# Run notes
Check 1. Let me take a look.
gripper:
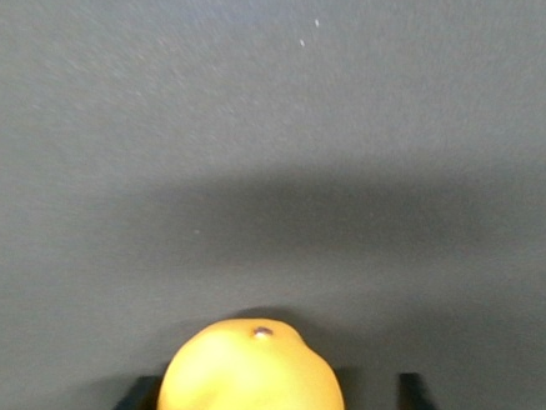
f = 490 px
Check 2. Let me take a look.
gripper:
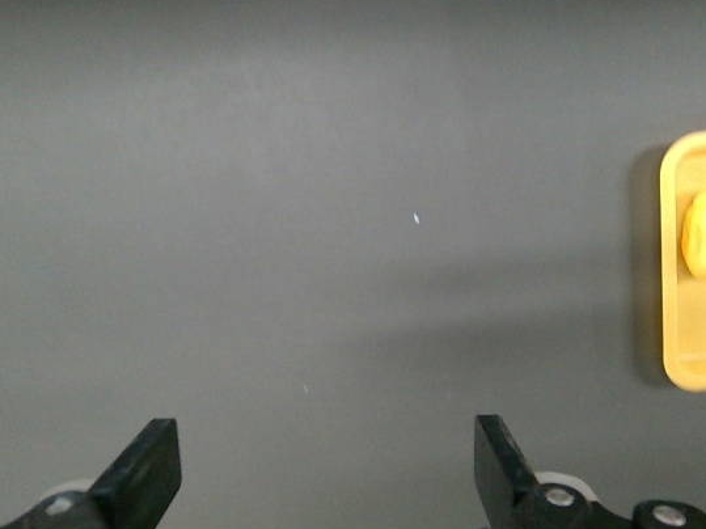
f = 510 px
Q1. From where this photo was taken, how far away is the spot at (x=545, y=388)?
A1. The spot at (x=545, y=388) sits about 56 centimeters away.

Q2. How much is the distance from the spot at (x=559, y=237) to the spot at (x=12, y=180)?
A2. It comes to 59 centimeters.

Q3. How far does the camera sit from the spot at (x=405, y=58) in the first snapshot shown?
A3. Depth: 15 centimeters.

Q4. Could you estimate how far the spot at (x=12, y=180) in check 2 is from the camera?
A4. It's roughly 54 centimeters from the lens.

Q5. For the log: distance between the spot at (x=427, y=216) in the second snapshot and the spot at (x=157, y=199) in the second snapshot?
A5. I'd say 29 centimeters.

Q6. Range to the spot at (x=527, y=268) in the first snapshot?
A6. It's roughly 16 centimeters from the lens.

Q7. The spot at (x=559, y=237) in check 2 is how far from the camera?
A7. It's roughly 53 centimeters from the lens.

